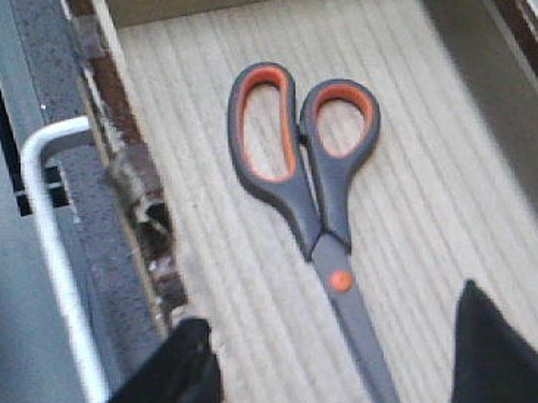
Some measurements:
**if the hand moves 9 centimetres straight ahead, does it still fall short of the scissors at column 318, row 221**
Yep.

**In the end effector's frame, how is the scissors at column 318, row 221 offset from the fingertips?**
0.9 centimetres to the left; 6.8 centimetres down; 20.3 centimetres forward.

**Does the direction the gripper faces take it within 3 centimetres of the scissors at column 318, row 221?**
Nope.

